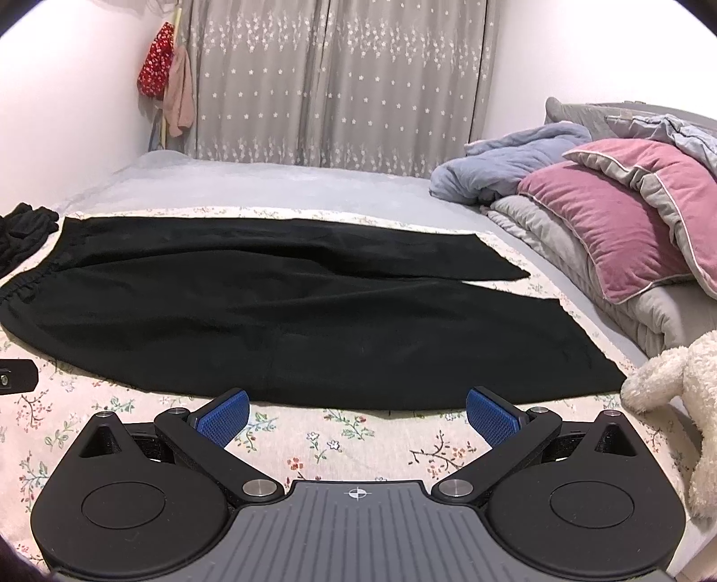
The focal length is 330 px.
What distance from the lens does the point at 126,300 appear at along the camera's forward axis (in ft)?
1.040

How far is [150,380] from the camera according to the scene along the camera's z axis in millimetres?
238

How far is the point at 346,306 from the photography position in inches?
13.70

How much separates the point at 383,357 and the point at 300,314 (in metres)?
0.093

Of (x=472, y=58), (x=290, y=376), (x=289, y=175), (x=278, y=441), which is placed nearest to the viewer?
(x=278, y=441)

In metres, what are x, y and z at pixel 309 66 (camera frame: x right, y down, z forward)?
(-0.345, -1.631, 1.777)

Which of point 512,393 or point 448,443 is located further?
point 512,393

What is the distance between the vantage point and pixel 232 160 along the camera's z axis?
2088 millimetres

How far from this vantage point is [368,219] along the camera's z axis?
0.713 meters

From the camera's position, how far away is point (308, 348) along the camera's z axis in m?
0.300

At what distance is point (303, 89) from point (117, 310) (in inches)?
85.02

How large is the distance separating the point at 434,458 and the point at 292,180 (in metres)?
1.018

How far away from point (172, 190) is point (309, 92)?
5.090ft

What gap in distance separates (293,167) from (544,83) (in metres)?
1.528

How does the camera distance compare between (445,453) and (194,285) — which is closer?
(445,453)

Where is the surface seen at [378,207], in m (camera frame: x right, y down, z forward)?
(0.045, -0.271, 0.842)

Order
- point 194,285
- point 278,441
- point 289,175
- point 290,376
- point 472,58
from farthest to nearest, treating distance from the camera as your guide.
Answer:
1. point 472,58
2. point 289,175
3. point 194,285
4. point 290,376
5. point 278,441

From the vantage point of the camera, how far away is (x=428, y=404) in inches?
10.34

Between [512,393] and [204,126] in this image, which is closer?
[512,393]

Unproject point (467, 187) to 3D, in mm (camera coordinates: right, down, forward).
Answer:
(336, -390, 971)

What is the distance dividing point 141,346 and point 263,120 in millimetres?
2220

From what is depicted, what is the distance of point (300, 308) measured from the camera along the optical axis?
33.2cm

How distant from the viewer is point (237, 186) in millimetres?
893
